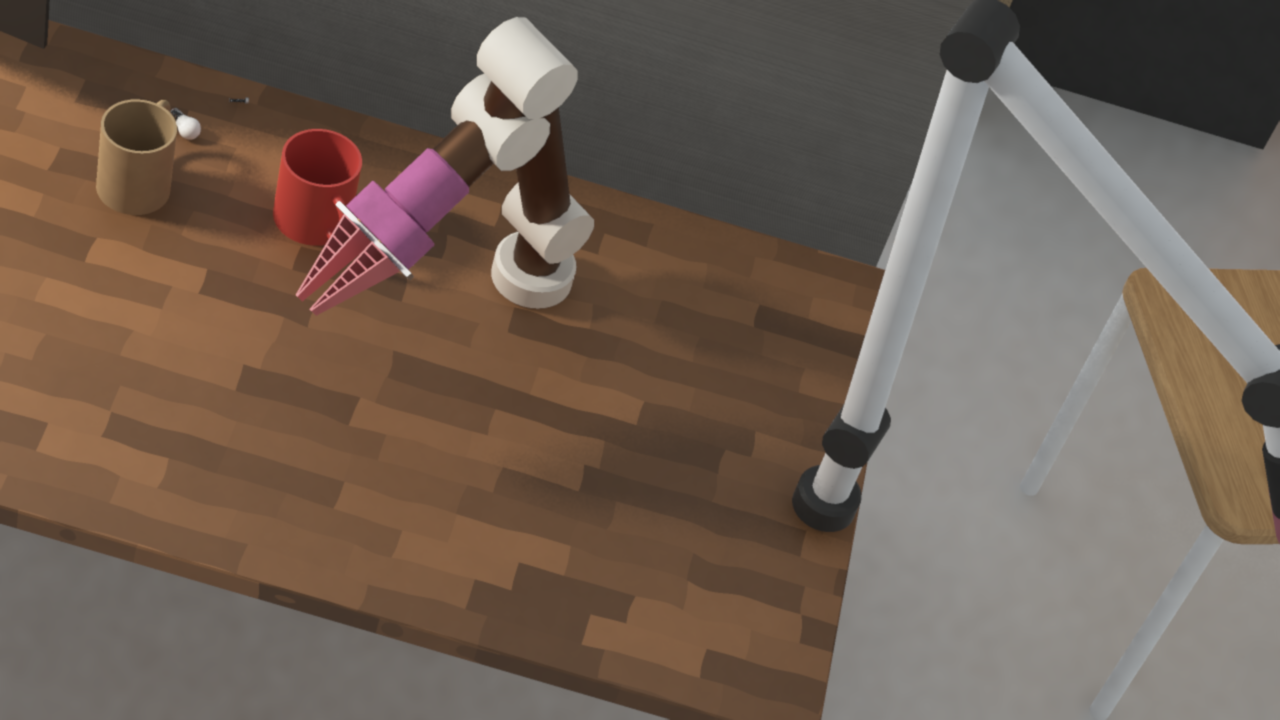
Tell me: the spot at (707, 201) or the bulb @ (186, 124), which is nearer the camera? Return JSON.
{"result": "bulb @ (186, 124)"}
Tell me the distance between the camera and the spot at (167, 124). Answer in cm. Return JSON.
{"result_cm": 279}
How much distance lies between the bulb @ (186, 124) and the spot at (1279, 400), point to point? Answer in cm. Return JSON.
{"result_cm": 125}
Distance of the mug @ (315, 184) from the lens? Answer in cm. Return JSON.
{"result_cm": 276}
